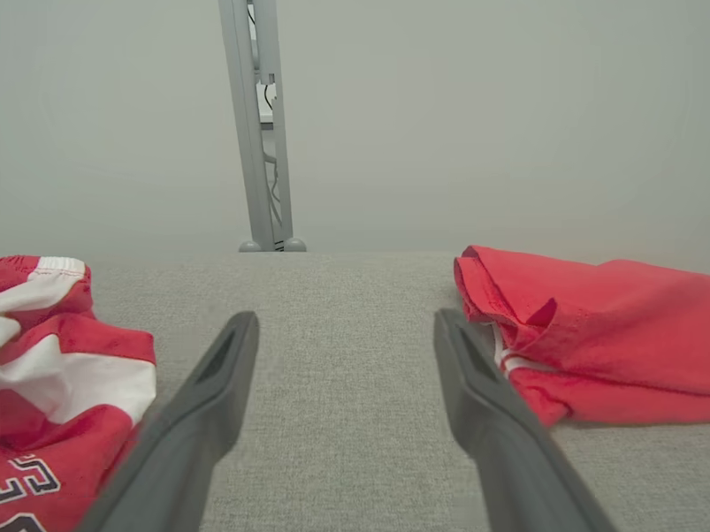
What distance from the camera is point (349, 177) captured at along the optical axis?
71.1cm

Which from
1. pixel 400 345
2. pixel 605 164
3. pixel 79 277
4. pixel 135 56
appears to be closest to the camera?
pixel 79 277

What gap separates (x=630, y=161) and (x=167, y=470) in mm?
796

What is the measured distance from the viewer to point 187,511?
6.3cm

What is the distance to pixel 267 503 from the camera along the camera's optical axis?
0.598ft

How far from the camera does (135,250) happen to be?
2.452ft

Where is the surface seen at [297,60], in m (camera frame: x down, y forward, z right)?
(-0.295, 0.634, -0.084)

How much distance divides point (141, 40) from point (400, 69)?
1.206ft

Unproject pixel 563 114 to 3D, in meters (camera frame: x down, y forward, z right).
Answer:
(-0.224, 0.660, 0.307)

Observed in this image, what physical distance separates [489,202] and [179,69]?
1.690ft

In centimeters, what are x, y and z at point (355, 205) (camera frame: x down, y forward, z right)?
(-10.1, 73.3, -0.2)

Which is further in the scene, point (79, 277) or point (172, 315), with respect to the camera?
point (172, 315)

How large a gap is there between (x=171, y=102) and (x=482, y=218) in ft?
1.708

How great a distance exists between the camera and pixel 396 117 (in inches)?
26.24

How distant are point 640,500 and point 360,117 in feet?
1.942

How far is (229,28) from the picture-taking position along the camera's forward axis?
0.609 m

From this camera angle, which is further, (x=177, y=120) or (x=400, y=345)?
(x=177, y=120)

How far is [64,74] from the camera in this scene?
62.3 centimetres

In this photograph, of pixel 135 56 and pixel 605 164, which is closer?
pixel 135 56

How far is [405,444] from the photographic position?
8.31 inches

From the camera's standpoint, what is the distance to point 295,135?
2.238 ft

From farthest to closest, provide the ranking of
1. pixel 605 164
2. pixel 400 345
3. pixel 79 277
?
1. pixel 605 164
2. pixel 400 345
3. pixel 79 277

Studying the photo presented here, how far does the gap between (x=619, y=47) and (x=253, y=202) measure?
582mm
